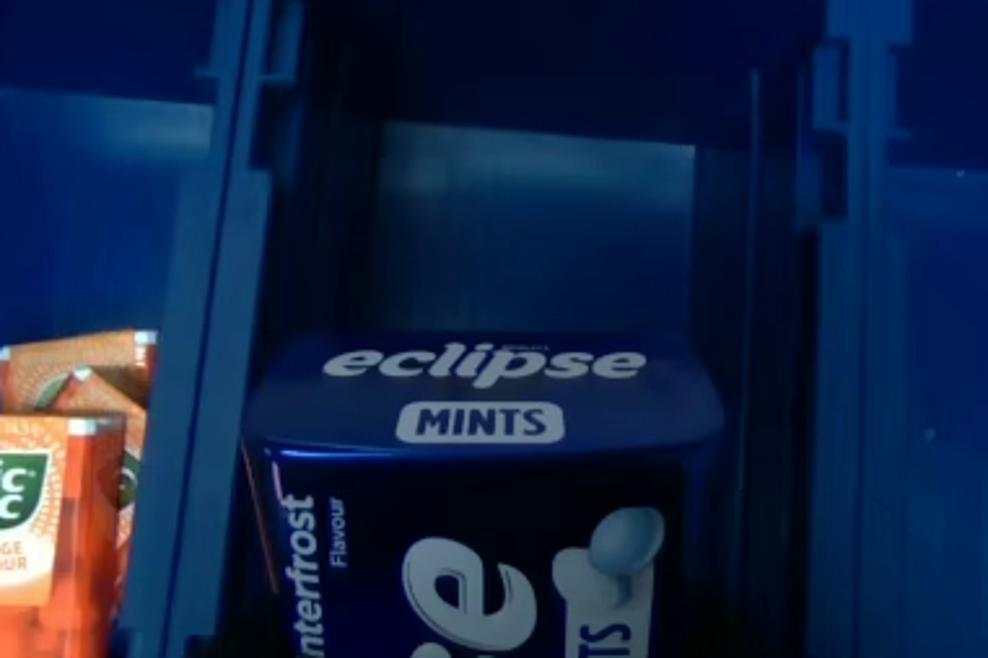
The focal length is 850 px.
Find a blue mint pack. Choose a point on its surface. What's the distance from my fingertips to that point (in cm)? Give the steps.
Where the fingertips would meet: pixel (514, 561), depth ≈ 9.9 cm
Blue mint pack: pixel (478, 462), depth ≈ 6.1 cm
Ahead = object depth - fingertip depth = 6.1 - 9.9 = -3.8 cm
Right of the fingertips ≈ -0.3 cm
Down from the fingertips ≈ -1.9 cm
Total distance = √(ahead² + right² + down²) = √((-3.8)² + (-0.3)² + (-1.9)²) = 4.3 cm
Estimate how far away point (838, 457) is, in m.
0.128
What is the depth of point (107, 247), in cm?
20.2
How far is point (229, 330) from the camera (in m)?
0.122
